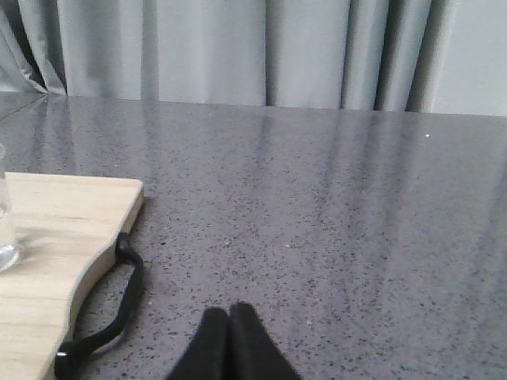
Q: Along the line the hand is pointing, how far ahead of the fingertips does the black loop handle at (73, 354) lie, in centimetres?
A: 6.7 centimetres
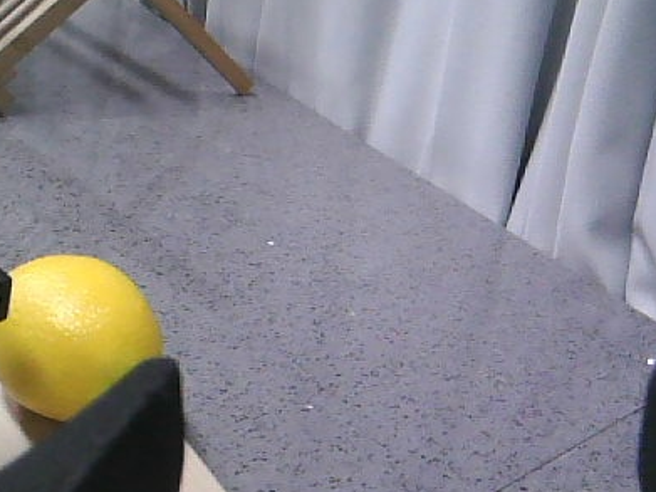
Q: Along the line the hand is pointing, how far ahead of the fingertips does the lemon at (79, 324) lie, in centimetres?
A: 19.4 centimetres
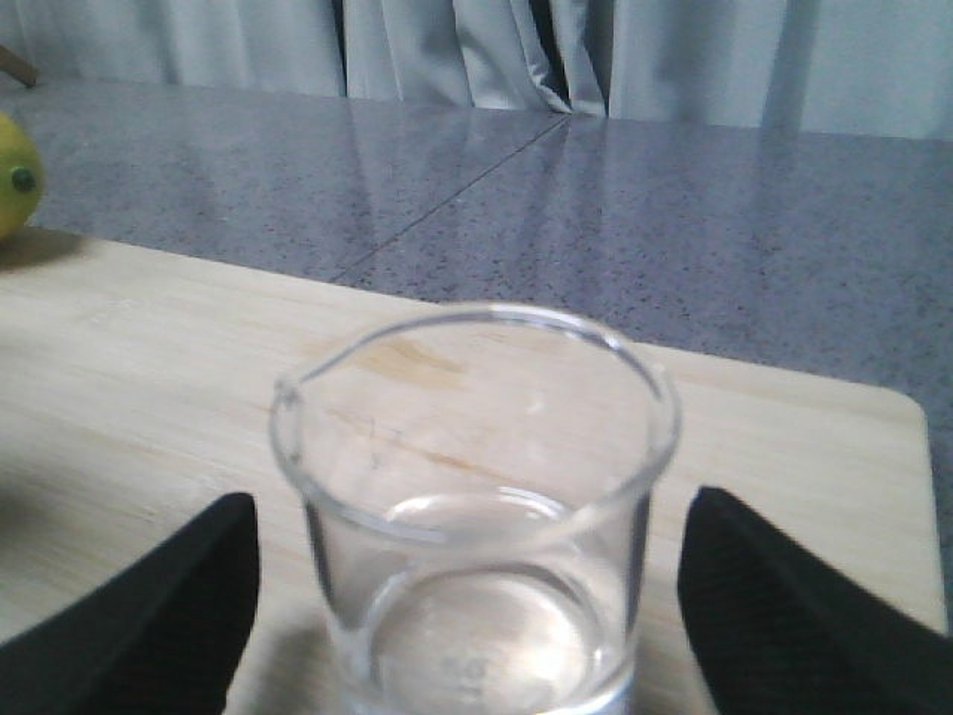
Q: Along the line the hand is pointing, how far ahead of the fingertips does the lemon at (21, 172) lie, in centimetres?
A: 18.0 centimetres
